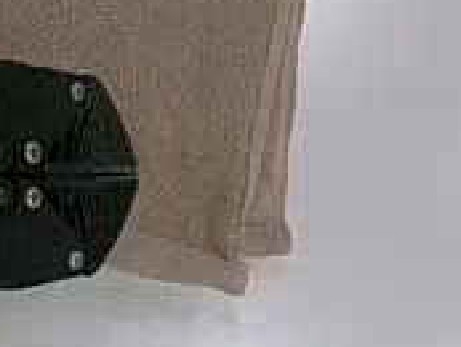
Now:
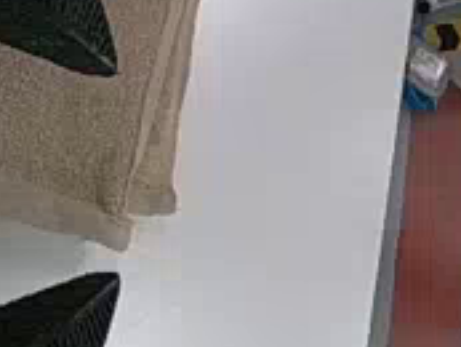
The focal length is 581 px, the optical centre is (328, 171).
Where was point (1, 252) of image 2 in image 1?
[119, 306]
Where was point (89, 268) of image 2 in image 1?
[206, 317]
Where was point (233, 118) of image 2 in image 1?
[344, 147]
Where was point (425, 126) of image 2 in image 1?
out of view
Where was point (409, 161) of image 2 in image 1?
out of view
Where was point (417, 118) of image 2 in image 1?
out of view
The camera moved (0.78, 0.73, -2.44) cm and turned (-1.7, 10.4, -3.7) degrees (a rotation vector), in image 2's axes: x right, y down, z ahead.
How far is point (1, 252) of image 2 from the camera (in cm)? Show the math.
In image 1: (119, 306)
Lens distortion: small
Corrected for the turn = (119, 306) rotated by (1.7, -10.4, 3.7) degrees = (-17, 281)
Shift in y = 281 - 252 = 29 px
Pixels from centre = 281 - 171 = 110 px
Depth = (focal length · move down - pixels from centre · move ahead) / shift = (581 · 0.73 - 110 · (-2.44)) / 29 = (424.13 - (-268.4)) / 29 = 692.53 / 29 = 23.9 cm
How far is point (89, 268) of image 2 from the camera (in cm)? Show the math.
In image 1: (206, 317)
Lens distortion: small
Corrected for the turn = (206, 317) rotated by (1.7, -10.4, 3.7) degrees = (82, 295)
Shift in y = 295 - 268 = 27 px
Pixels from centre = 295 - 171 = 124 px
Depth = (focal length · move down - pixels from centre · move ahead) / shift = (581 · 0.73 - 124 · (-2.44)) / 27 = (424.13 - (-302.56)) / 27 = 726.69 / 27 = 26.9 cm
